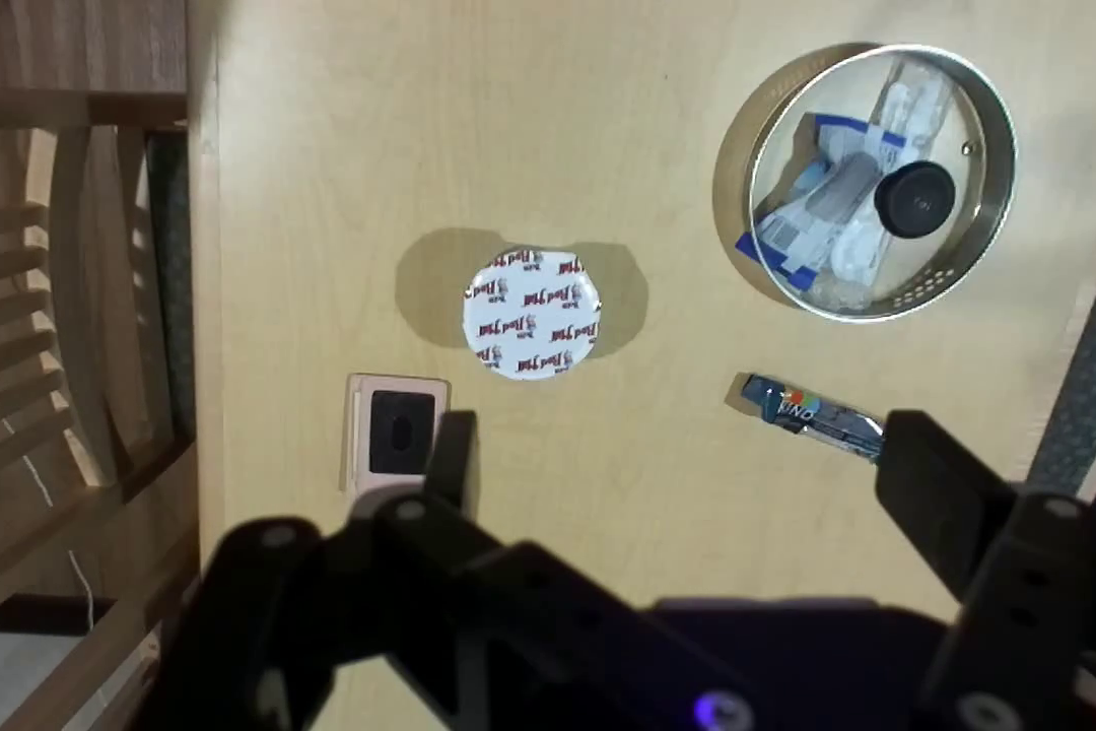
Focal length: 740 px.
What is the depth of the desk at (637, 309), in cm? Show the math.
Actual span ~ 73.4 cm
Edges: (199, 309), (1087, 309)
Apparent span = 1087 - 199 = 888 px
Depth = focal length * actual span / apparent span = 740 * 73.4 / 888 = 61.2 cm
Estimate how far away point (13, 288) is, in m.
0.812
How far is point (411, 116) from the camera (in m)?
0.553
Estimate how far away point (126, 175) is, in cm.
89.8
